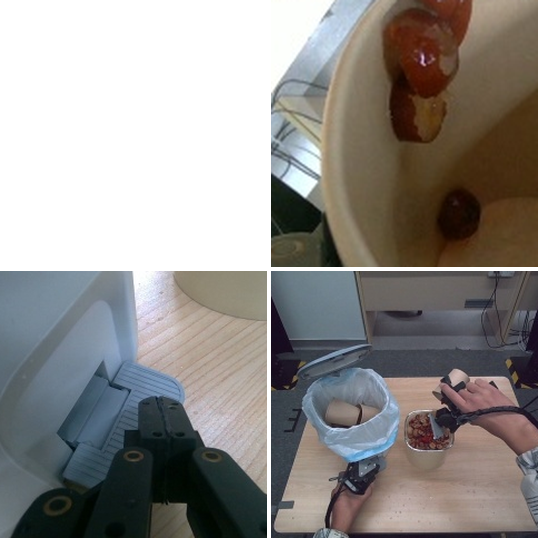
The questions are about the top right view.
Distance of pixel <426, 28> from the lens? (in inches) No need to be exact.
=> The camera is 3 in from pixel <426, 28>.
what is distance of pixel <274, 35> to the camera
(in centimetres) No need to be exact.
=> I'd estimate 42 cm.
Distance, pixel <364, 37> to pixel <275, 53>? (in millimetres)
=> approx 375 mm
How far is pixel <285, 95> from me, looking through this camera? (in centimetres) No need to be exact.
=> Roughly 175 cm.
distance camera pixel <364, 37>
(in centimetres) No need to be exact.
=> 8 cm from the camera.
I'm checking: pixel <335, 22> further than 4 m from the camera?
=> No.
